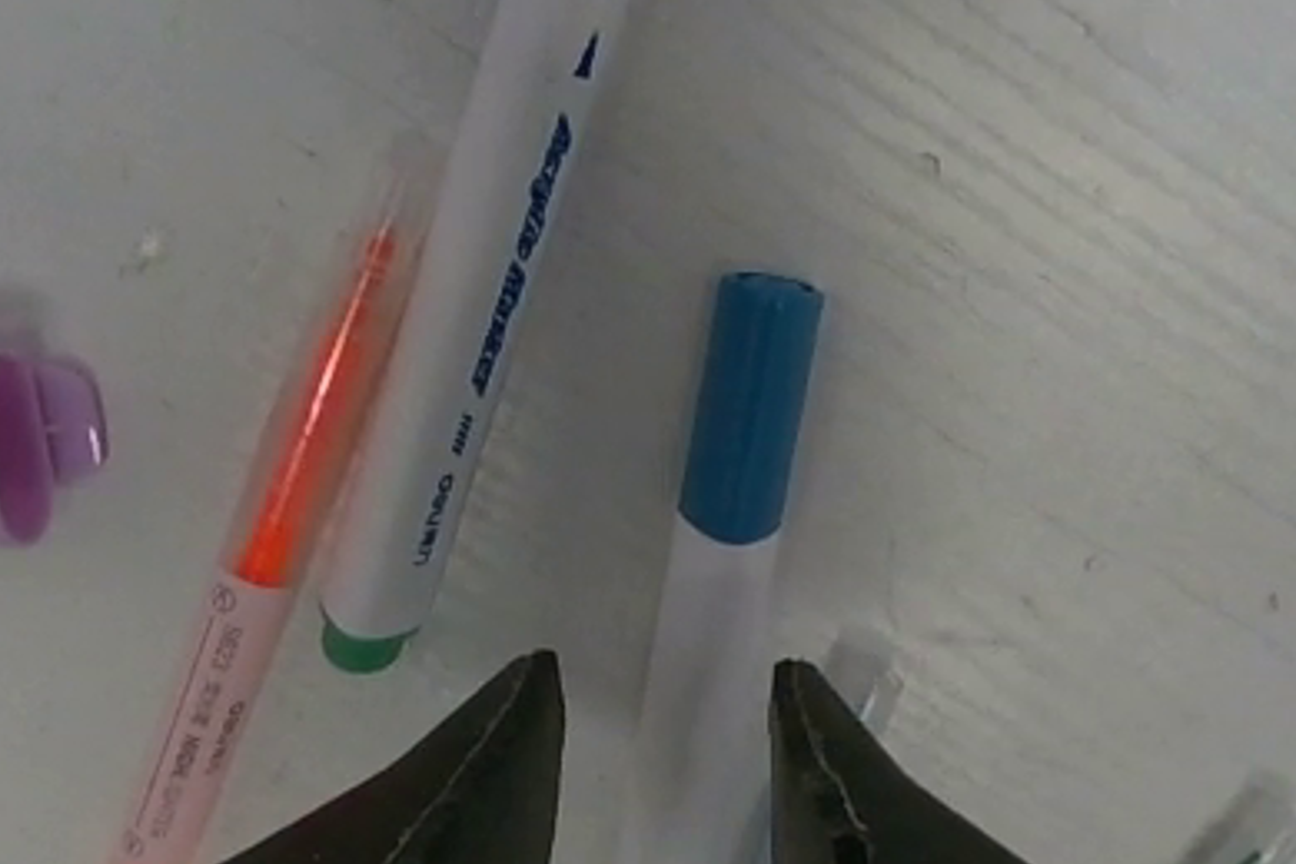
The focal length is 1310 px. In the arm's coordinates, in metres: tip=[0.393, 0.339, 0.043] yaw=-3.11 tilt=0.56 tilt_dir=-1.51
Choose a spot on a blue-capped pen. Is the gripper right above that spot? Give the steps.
Blue-capped pen: at (712, 596)
Going straight down, the gripper lands at: (673, 617)
Error right in the image ≈ 0.005 m
Error up in the image ≈ 0.004 m
Image right, in the arm's axes = (cos(yaw), sin(yaw)) = (cos(-3.11), sin(-3.11)) = (-1.000, -0.032)
Image up, in the arm's axes = (-sin(yaw), cos(yaw)) = (0.032, -1.000)
Move = error right * image right + error up * image up = 0.005 * (-1.000, -0.032) + 0.004 * (0.032, -1.000) = (-0.005, -0.004) m
Target = tip + move = (0.393, 0.339) + (-0.005, -0.004) = (0.388, 0.335) m
Length of the move = sqrt((-0.005)^2 + (-0.004)^2) = 0.006 m
Lined up (within 0.02 m)? 0.006 < 0.02, so yes
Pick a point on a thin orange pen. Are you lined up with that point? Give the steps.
Thin orange pen: at (274, 556)
Going straight down, the gripper lands at: (673, 617)
Error right in the image ≈ -0.050 m
Error up in the image ≈ 0.010 m
Image right, in the arm's axes = (cos(yaw), sin(yaw)) = (cos(-3.11), sin(-3.11)) = (-1.000, -0.032)
Image up, in the arm's axes = (-sin(yaw), cos(yaw)) = (0.032, -1.000)
Move = error right * image right + error up * image up = -0.050 * (-1.000, -0.032) + 0.010 * (0.032, -1.000) = (0.050, -0.008) m
Target = tip + move = (0.393, 0.339) + (0.050, -0.008) = (0.443, 0.331) m
Length of the move = sqrt(0.050^2 + (-0.008)^2) = 0.051 m
Lined up (within 0.02 m)? 0.051 >= 0.02, so no
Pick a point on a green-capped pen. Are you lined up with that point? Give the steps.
Green-capped pen: at (523, 157)
Going straight down, the gripper lands at: (673, 617)
Error right in the image ≈ -0.015 m
Error up in the image ≈ 0.058 m
Image right, in the arm's axes = (cos(yaw), sin(yaw)) = (cos(-3.11), sin(-3.11)) = (-1.000, -0.032)
Image up, in the arm's axes = (-sin(yaw), cos(yaw)) = (0.032, -1.000)
Move = error right * image right + error up * image up = -0.015 * (-1.000, -0.032) + 0.058 * (0.032, -1.000) = (0.017, -0.058) m
Target = tip + move = (0.393, 0.339) + (0.017, -0.058) = (0.410, 0.281) m
Length of the move = sqrt(0.017^2 + (-0.058)^2) = 0.060 m
Lined up (within 0.02 m)? 0.060 >= 0.02, so no
